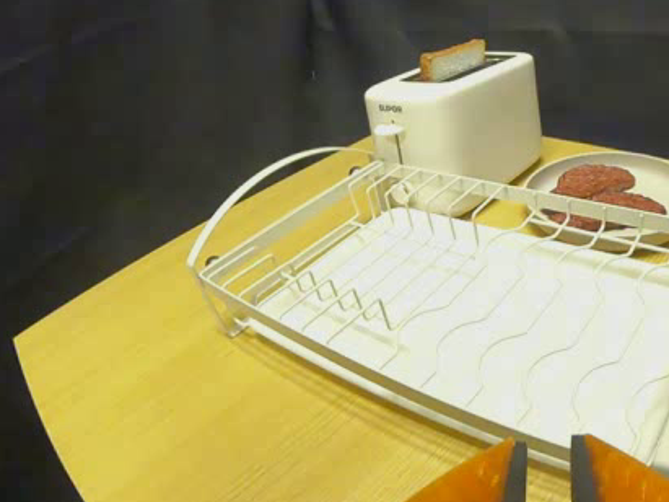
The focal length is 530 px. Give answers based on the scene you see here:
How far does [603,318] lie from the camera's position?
1.197 feet

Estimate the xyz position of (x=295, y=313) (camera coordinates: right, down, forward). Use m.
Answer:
(-0.038, 0.064, 0.487)

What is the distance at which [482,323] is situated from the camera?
0.403 m

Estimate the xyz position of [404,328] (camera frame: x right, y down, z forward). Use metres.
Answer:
(0.054, 0.071, 0.426)

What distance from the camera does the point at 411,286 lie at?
1.549 ft

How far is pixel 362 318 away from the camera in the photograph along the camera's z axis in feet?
1.488

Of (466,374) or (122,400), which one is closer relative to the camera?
(466,374)

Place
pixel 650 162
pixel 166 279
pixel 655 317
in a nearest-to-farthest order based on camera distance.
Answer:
pixel 655 317
pixel 650 162
pixel 166 279

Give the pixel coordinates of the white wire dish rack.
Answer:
(477, 312)

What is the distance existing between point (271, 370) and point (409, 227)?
22.4cm

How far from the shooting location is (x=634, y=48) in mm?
616

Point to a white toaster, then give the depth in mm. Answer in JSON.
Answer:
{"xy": [459, 118], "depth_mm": 504}

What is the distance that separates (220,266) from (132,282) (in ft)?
0.790

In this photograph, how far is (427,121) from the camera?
1.633 feet

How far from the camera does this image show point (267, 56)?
953 mm

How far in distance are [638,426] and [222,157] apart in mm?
879

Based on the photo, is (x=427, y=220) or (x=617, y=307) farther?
(x=427, y=220)

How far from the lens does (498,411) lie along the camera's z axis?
12.81 inches

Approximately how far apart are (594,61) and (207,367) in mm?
688
